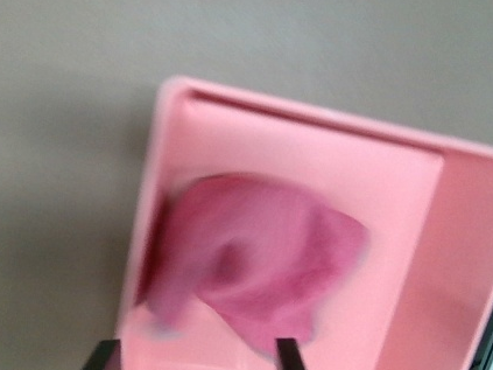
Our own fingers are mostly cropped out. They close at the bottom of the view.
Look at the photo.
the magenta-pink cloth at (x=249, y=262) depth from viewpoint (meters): 0.37
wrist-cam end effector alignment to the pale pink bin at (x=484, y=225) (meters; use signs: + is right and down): [0.20, -0.02]
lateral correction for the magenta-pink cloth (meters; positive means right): 0.03
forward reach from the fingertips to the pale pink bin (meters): 0.17
